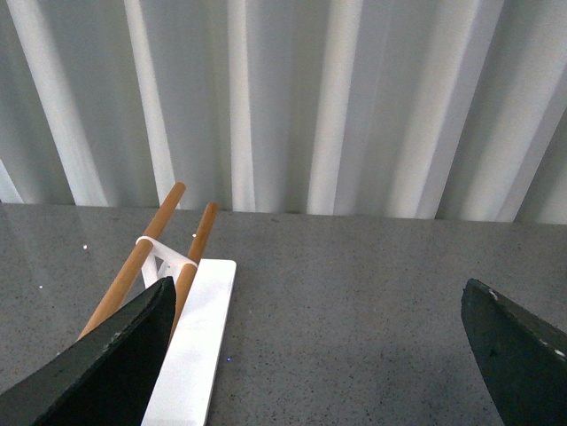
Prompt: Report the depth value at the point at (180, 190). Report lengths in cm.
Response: It's 43.3 centimeters away.

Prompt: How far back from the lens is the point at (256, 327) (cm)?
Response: It's roughly 43.6 centimeters from the lens.

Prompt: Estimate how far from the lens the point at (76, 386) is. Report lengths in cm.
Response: Its depth is about 6.1 centimeters.

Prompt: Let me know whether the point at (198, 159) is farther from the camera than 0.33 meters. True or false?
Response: true

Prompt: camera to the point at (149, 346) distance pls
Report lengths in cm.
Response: It's about 8.4 centimeters away.

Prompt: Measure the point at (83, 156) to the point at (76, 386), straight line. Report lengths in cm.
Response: I get 63.9 centimeters.

